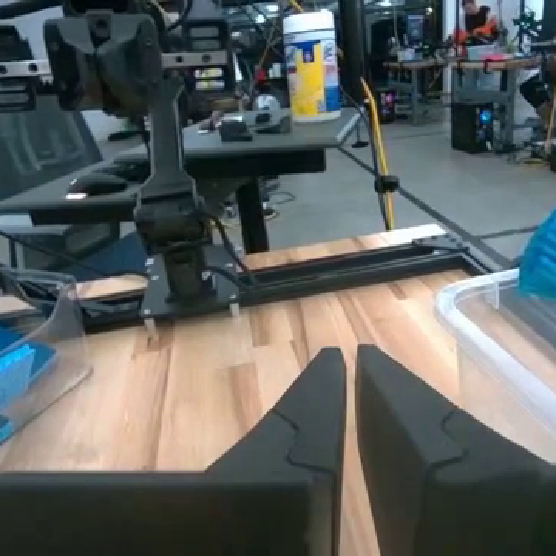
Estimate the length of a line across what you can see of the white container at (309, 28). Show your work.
True size ≈ 10.3 cm
Opposite edges: (288, 70), (337, 64)
Size in pixels = sqrt((337 - 288)^2 + (70 - 64)^2) = 49 px
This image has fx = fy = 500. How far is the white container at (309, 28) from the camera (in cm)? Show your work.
Distance from the camera = focal length * true size / size in pixels = 500 * 10.3 / 49 = 105.1 cm
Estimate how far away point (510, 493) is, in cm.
4.3
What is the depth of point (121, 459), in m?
0.421
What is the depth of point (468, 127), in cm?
477.8
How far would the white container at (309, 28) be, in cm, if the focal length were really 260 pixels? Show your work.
Distance from the camera = focal length * true size / size in pixels = 260 * 10.3 / 49 = 54.7 cm
